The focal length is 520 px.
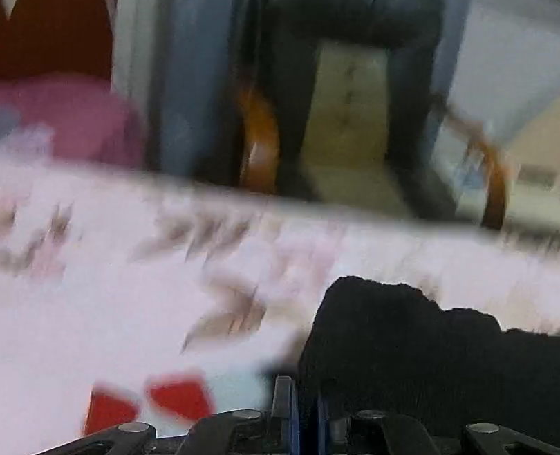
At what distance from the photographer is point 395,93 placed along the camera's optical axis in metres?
1.206

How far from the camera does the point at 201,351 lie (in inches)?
8.20

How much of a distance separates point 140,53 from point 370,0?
652mm

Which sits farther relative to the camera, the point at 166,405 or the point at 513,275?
the point at 513,275

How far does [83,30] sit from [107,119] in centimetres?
29.7

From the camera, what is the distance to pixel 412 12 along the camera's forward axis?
1148 millimetres

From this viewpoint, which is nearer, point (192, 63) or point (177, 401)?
point (177, 401)

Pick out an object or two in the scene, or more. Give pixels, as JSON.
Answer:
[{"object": "garment", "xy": [548, 411]}]

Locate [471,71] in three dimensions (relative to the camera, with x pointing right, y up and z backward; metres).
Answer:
(0.566, 0.478, -1.446)

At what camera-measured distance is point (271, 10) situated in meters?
1.090

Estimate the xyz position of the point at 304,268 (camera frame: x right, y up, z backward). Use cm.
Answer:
(1.2, -2.1, -26.5)

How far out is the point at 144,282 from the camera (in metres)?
0.241

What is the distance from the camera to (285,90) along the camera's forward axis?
44.90 inches

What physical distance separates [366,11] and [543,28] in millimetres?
673

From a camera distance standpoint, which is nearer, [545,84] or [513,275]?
[513,275]

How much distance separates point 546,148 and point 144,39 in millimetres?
1252

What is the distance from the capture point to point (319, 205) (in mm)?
1054

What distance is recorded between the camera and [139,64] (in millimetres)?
1389
